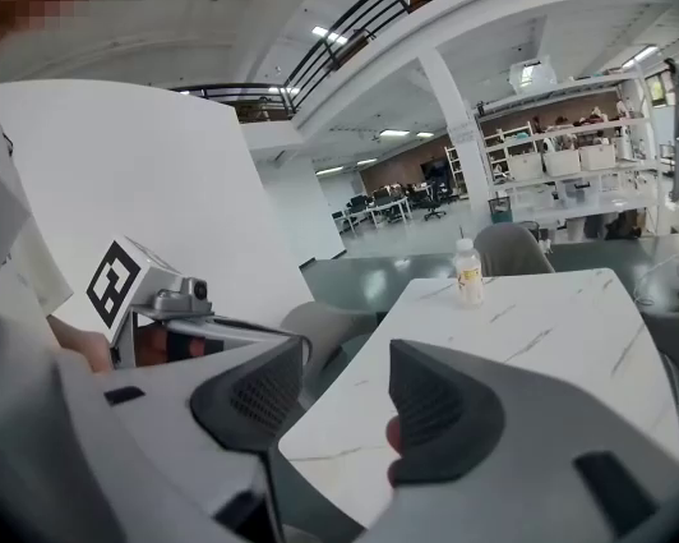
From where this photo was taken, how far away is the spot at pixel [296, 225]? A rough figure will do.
Approx. 433 cm
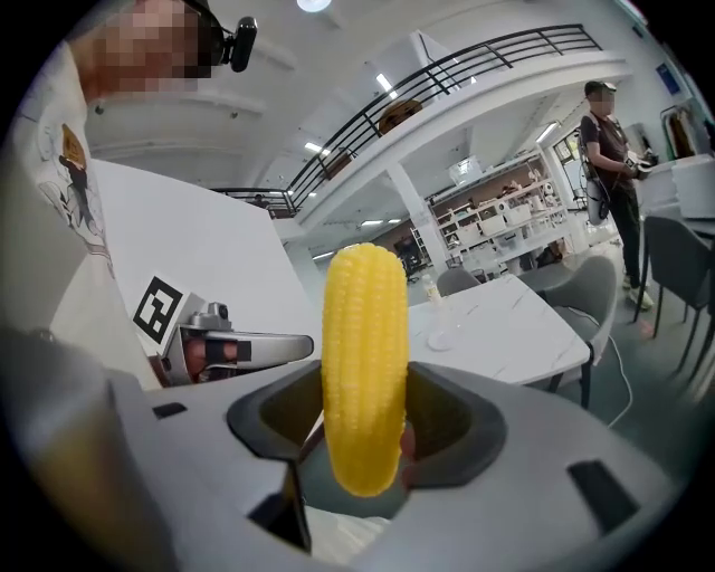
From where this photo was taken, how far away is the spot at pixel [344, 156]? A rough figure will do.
Approx. 282 cm
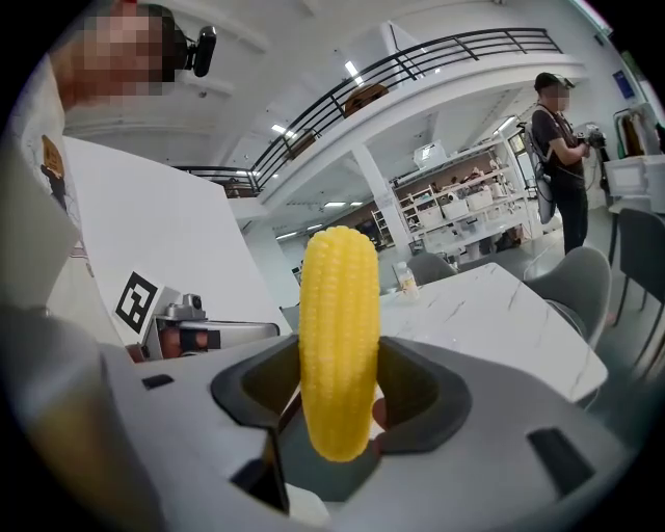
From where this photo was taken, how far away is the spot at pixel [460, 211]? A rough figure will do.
Approx. 182 cm
